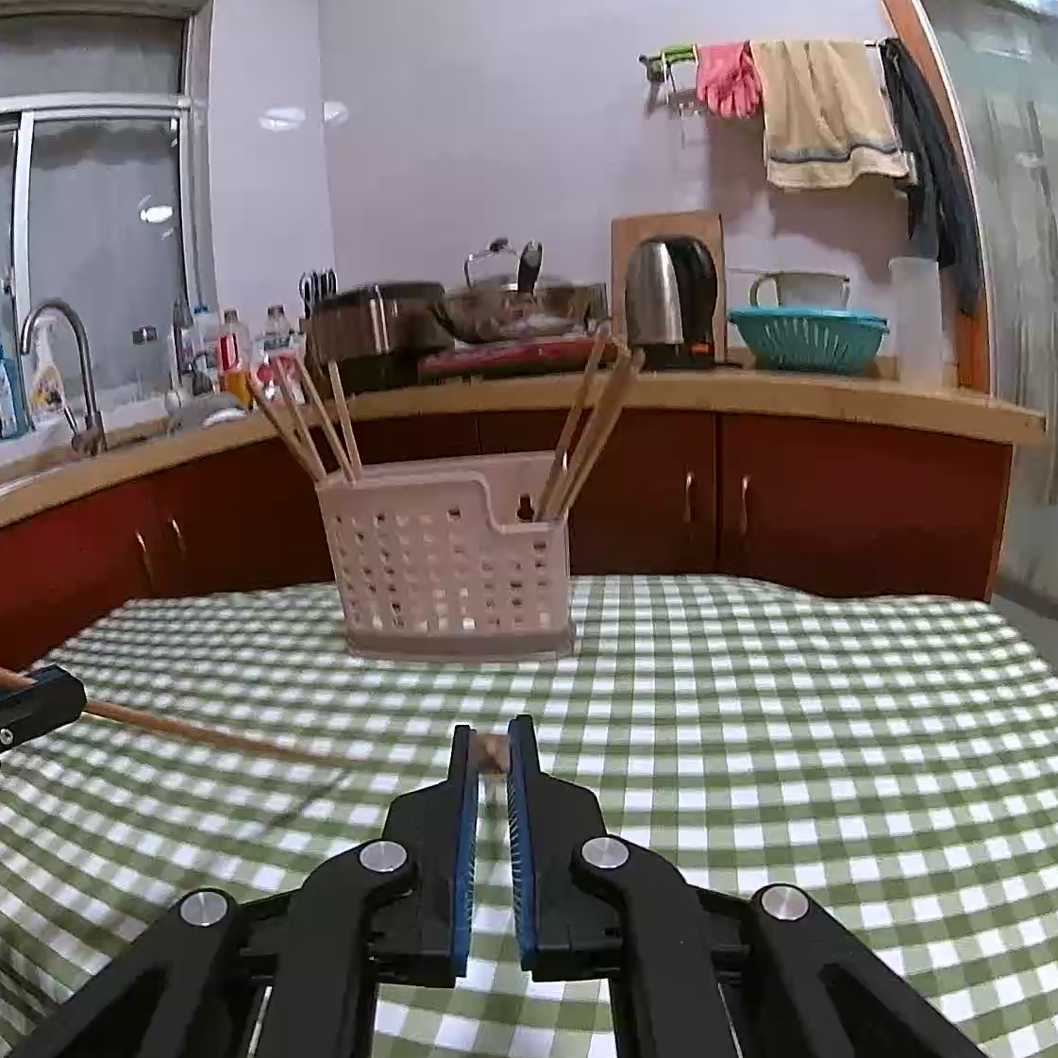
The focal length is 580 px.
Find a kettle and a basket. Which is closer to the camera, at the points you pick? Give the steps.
Kettle: pixel (670, 272), depth: about 77.1 cm
Basket: pixel (439, 570), depth: about 42.4 cm
Comparison: 42.4 < 77.1
Closer to the camera: basket
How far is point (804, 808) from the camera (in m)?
0.256
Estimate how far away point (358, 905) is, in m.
0.067
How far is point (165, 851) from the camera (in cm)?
26.8
